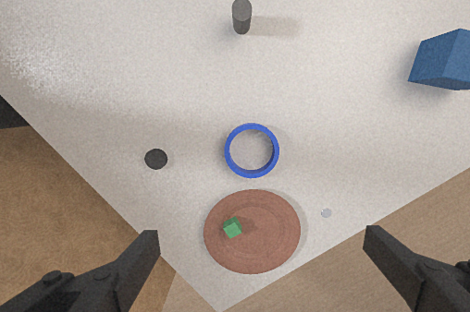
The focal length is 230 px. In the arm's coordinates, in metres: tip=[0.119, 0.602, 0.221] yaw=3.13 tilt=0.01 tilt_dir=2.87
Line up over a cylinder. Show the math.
Cylinder: pixel (241, 15)
Spot straight below the gripper: (246, 138)
Error right in the image: about -0.004 m
Error up in the image: about 0.164 m
Image right, in the arm's axes = (cos(yaw), sin(yaw)) = (cos(3.13), sin(3.13)) = (-1.000, 0.012)
Image up, in the arm's axes = (-sin(yaw), cos(yaw)) = (-0.012, -1.000)
Move = error right * image right + error up * image up = -0.004 * (-1.000, 0.012) + 0.164 * (-0.012, -1.000) = (0.002, -0.164) m
Target = tip + move = (0.119, 0.602) + (0.002, -0.164) = (0.121, 0.438) m
Distance to move = sqrt(0.002^2 + (-0.164)^2) = 0.164 m
Lined up before moving (within 0.02 m)? 0.164 >= 0.02, so no
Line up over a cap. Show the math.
Cap: pixel (155, 159)
Spot straight below the gripper: (246, 138)
Error right in the image: about -0.154 m
Error up in the image: about -0.033 m
Image right, in the arm's axes = (cos(yaw), sin(yaw)) = (cos(3.13), sin(3.13)) = (-1.000, 0.012)
Image up, in the arm's axes = (-sin(yaw), cos(yaw)) = (-0.012, -1.000)
Move = error right * image right + error up * image up = -0.154 * (-1.000, 0.012) + (-0.033) * (-0.012, -1.000) = (0.154, 0.031) m
Target = tip + move = (0.119, 0.602) + (0.154, 0.031) = (0.273, 0.633) m
Distance to move = sqrt(0.154^2 + 0.031^2) = 0.157 m
Lined up before moving (within 0.02 m)? 0.157 >= 0.02, so no
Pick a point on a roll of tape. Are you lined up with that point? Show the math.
Roll of tape: pixel (257, 171)
Spot straight below the gripper: (246, 138)
Error right in the image: about 0.020 m
Error up in the image: about -0.057 m
Image right, in the arm's axes = (cos(yaw), sin(yaw)) = (cos(3.13), sin(3.13)) = (-1.000, 0.012)
Image up, in the arm's axes = (-sin(yaw), cos(yaw)) = (-0.012, -1.000)
Move = error right * image right + error up * image up = 0.020 * (-1.000, 0.012) + (-0.057) * (-0.012, -1.000) = (-0.019, 0.057) m
Target = tip + move = (0.119, 0.602) + (-0.019, 0.057) = (0.100, 0.659) m
Distance to move = sqrt((-0.019)^2 + 0.057^2) = 0.060 m
Lined up (within 0.02 m)? 0.060 >= 0.02, so no
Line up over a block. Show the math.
Block: pixel (463, 60)
Spot straight below the gripper: (246, 138)
Error right in the image: about 0.295 m
Error up in the image: about 0.112 m
Image right, in the arm's axes = (cos(yaw), sin(yaw)) = (cos(3.13), sin(3.13)) = (-1.000, 0.012)
Image up, in the arm's axes = (-sin(yaw), cos(yaw)) = (-0.012, -1.000)
Move = error right * image right + error up * image up = 0.295 * (-1.000, 0.012) + 0.112 * (-0.012, -1.000) = (-0.296, -0.108) m
Target = tip + move = (0.119, 0.602) + (-0.296, -0.108) = (-0.177, 0.494) m
Distance to move = sqrt((-0.296)^2 + (-0.108)^2) = 0.315 m
Lined up before moving (within 0.02 m)? 0.315 >= 0.02, so no
